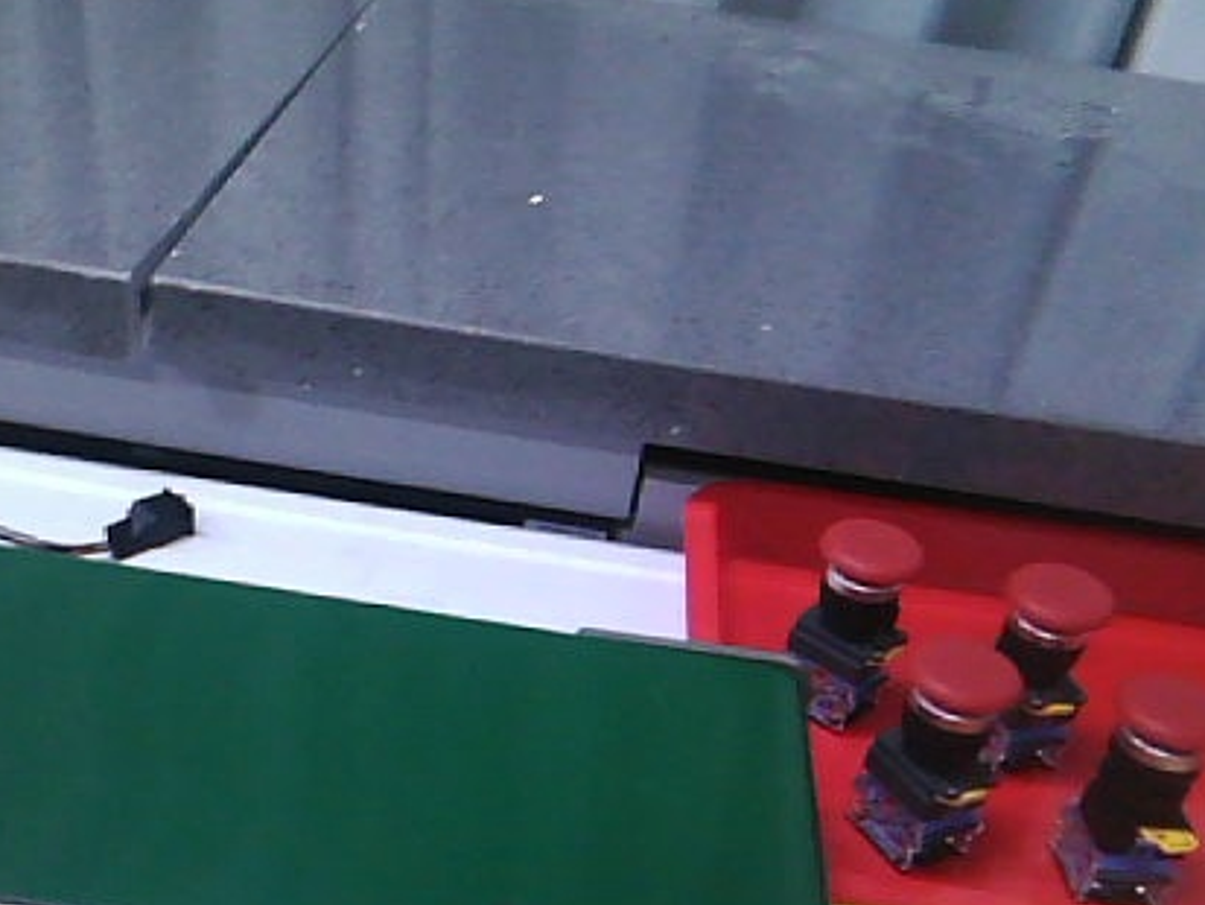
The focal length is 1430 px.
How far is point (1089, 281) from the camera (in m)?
0.721
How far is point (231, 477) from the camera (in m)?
0.677
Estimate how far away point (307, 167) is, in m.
0.732
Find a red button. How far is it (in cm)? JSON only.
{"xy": [879, 556], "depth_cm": 52.6}
